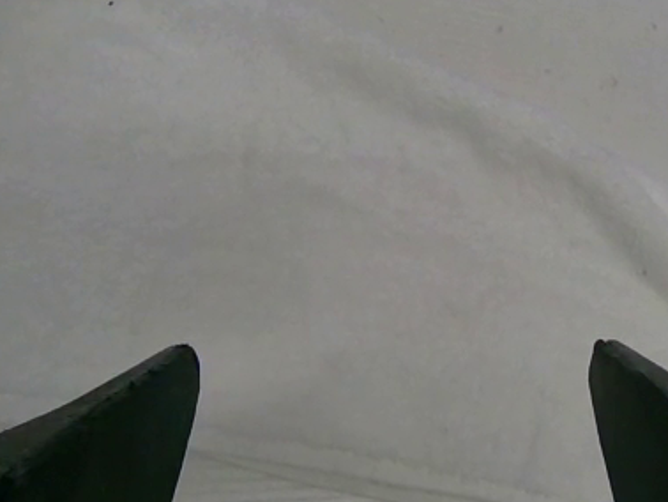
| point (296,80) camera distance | 32 centimeters |
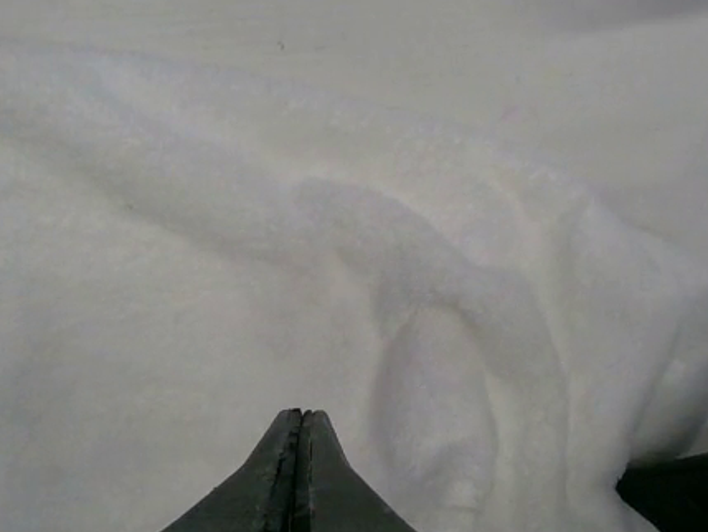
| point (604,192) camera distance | 35 centimeters |
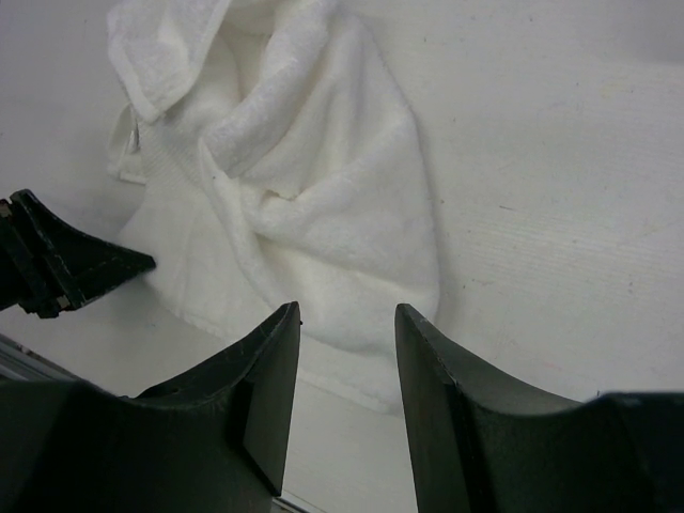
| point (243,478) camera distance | 7 centimeters |
